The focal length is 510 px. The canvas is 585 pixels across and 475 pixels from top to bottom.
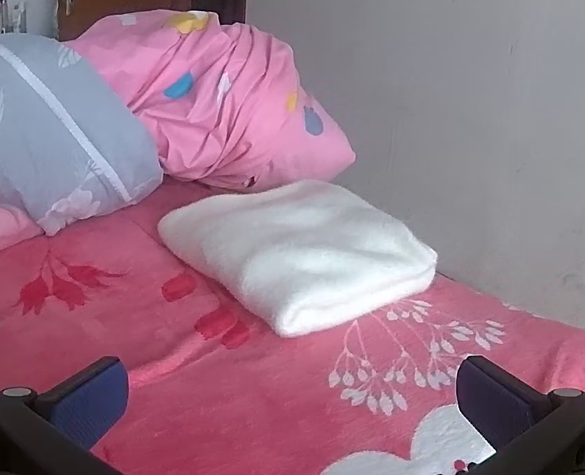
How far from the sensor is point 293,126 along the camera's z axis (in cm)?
88.2

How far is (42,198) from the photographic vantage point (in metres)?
0.615

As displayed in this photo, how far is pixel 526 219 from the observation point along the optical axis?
1.452 metres

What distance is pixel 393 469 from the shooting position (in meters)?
0.433

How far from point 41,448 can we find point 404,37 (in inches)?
66.42

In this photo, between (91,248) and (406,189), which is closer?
(91,248)

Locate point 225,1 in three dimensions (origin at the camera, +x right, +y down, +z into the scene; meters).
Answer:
(-0.340, -1.192, 2.413)

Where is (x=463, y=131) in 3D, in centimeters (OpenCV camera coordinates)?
(52.7, -32.9, 151.8)

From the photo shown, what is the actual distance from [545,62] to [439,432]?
1160 mm

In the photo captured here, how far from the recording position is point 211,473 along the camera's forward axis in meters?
0.412

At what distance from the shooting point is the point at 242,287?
601 millimetres

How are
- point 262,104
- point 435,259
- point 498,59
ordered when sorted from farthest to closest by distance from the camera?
point 498,59
point 262,104
point 435,259

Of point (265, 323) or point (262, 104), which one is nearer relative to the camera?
point (265, 323)

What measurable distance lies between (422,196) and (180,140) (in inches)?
43.61

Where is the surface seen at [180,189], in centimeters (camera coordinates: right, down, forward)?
(-19.7, -8.5, 89.7)

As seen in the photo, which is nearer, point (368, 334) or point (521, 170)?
point (368, 334)

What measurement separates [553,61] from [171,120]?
1.053m

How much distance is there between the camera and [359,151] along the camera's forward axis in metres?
1.855

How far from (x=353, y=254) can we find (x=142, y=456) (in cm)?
36.6

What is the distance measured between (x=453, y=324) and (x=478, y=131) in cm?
100.1

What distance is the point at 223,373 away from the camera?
1.770ft

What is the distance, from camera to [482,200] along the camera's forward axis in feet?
5.087

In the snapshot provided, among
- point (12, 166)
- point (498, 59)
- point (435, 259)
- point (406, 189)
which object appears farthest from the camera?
point (406, 189)
